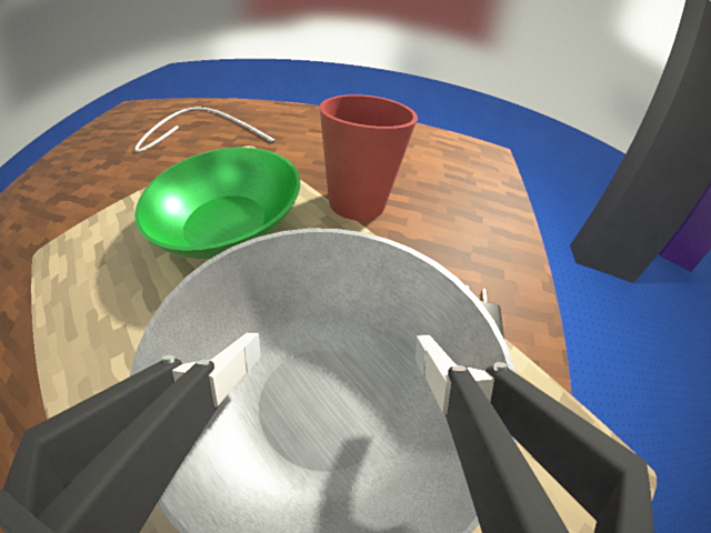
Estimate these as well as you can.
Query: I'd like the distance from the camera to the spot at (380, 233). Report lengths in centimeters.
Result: 24.5 cm
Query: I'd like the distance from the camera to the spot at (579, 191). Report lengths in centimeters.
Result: 200.7 cm
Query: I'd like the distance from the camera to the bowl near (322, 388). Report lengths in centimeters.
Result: 15.4 cm
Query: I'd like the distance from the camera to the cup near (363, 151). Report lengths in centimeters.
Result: 19.6 cm
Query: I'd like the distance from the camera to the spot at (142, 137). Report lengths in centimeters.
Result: 34.4 cm
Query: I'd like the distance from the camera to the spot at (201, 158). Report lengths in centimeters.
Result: 24.0 cm
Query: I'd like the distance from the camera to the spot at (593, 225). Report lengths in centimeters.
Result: 127.7 cm
